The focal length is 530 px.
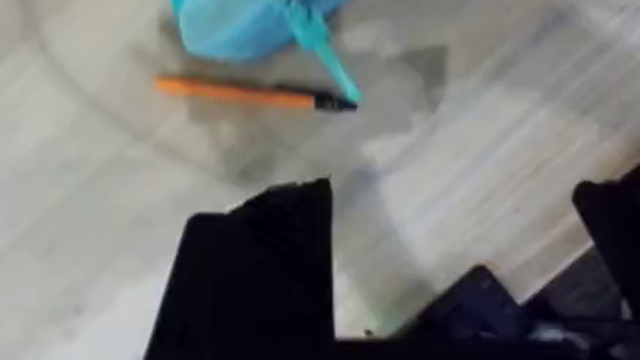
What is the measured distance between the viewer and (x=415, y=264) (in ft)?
1.54

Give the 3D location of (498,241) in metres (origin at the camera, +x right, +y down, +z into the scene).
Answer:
(0.161, 0.055, 0.477)

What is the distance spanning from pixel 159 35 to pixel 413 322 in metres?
0.33

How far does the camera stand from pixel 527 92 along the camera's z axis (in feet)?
1.42

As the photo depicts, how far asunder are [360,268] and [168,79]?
0.729 ft

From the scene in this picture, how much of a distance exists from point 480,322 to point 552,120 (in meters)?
0.19

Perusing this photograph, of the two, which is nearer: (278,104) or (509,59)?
(278,104)

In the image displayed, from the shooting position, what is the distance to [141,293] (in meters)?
0.43

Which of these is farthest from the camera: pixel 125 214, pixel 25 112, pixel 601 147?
pixel 601 147

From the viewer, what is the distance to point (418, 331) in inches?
18.99

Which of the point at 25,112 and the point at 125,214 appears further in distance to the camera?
the point at 125,214

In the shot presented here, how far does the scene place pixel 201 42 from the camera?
313 mm

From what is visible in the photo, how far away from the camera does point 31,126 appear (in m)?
0.37

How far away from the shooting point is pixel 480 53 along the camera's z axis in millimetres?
412

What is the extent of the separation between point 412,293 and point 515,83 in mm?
203

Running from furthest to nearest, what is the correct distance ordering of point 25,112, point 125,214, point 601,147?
point 601,147 > point 125,214 > point 25,112

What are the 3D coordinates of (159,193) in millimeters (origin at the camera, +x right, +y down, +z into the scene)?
(-121, 10, 403)

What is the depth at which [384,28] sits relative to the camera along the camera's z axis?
0.39 m

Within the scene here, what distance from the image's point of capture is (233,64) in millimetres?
379

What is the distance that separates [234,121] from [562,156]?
0.28 m

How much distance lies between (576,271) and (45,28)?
156.7 cm

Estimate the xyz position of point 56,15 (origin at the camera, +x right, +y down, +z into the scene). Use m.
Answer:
(-0.173, -0.108, 0.348)

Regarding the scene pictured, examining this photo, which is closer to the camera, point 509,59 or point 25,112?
point 25,112
